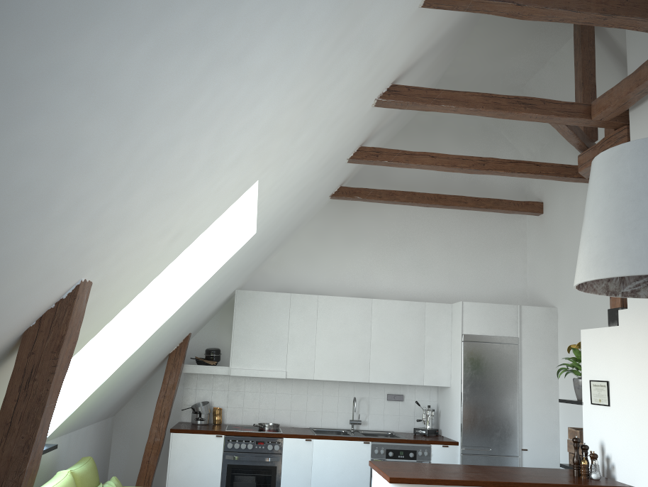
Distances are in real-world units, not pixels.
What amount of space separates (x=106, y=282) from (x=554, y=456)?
5.51 m

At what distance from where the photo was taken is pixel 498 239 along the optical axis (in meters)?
7.71

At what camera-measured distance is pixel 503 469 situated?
468cm

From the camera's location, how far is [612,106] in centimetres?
443

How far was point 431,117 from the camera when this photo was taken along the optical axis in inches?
312

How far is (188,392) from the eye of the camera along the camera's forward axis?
6.96 m

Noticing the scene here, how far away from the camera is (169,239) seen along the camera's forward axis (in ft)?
9.61

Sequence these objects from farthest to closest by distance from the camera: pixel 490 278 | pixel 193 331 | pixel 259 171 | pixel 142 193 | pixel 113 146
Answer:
pixel 490 278, pixel 193 331, pixel 259 171, pixel 142 193, pixel 113 146

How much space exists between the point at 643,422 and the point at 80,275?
3727 mm

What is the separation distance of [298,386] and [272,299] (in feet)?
3.58

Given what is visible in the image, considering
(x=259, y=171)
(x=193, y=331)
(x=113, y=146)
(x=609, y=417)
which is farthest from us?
(x=193, y=331)

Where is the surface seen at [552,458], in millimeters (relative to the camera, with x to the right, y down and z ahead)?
(2372, 2234, 6538)

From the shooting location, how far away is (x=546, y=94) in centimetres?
681

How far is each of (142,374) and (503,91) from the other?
4.93 metres

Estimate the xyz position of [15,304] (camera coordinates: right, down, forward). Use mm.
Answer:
(-991, 197, 2006)

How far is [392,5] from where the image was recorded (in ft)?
9.52

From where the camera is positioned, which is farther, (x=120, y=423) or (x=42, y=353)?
(x=120, y=423)

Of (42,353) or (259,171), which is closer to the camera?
(42,353)

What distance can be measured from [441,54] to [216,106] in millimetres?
3853

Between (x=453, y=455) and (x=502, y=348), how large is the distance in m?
1.21

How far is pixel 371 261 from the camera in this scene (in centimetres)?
748

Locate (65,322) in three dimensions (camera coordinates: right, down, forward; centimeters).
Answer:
(-95, 29, 230)

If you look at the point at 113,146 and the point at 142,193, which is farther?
the point at 142,193
